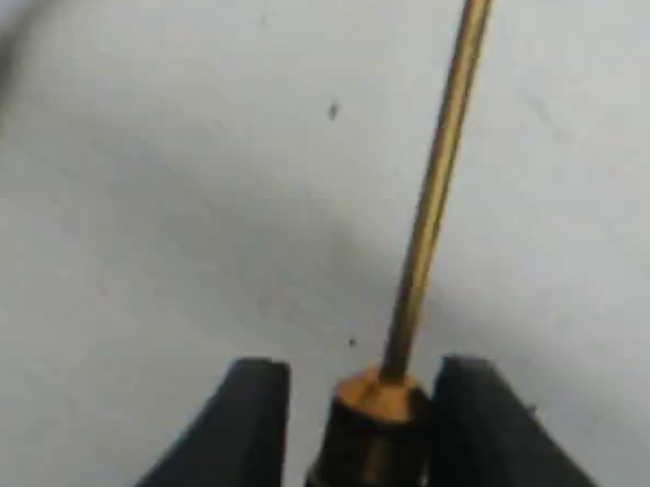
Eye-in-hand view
Comparing the point at [92, 61] and the point at [533, 458], the more distant object is the point at [92, 61].
Between the point at [350, 391] and the point at [185, 199], the more distant from the lens is the point at [185, 199].
Measured point to point, the point at [185, 199] and the point at [329, 147] are 1 inch apart.
The point at [127, 285] sits 6 inches from the camera.
The point at [329, 147] is at a depth of 6 inches.
The point at [555, 183] is at a depth of 6 inches.
From the point at [127, 285] to the point at [350, 391] it is 2 inches.
